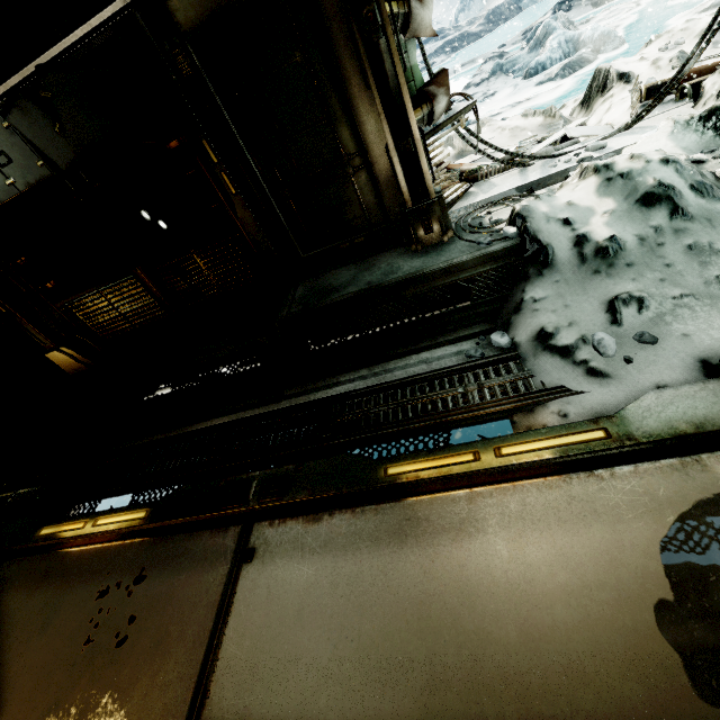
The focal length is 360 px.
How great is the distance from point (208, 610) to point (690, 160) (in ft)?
16.6

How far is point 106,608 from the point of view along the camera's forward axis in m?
2.66

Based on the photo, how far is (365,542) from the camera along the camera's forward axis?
2262 millimetres

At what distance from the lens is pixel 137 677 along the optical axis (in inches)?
86.8

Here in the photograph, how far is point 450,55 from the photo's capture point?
89.6 feet

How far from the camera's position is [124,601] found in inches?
104

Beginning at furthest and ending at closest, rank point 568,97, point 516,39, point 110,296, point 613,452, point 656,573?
point 516,39, point 568,97, point 110,296, point 613,452, point 656,573

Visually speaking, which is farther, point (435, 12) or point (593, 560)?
point (435, 12)

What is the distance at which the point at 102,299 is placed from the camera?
499cm

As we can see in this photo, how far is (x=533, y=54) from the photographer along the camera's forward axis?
12.9 m

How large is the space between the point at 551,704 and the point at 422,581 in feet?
2.30

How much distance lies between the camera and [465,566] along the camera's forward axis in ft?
6.42

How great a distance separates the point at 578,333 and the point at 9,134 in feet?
18.6

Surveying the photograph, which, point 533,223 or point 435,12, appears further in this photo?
point 435,12

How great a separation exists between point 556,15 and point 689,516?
1891 cm

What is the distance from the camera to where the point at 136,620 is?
8.16ft

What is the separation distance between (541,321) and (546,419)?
829mm

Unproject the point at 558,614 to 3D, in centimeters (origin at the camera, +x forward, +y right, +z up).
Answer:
(167, 92, -118)

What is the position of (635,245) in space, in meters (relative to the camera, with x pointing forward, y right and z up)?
(2.72, 2.08, 0.86)

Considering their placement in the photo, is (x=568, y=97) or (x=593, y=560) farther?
(x=568, y=97)

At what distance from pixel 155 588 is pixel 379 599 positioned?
68.4 inches

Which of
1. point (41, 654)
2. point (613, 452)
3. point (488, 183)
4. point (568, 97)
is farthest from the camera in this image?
point (568, 97)

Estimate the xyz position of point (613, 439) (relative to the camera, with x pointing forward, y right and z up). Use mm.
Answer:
(2090, 1473, -460)
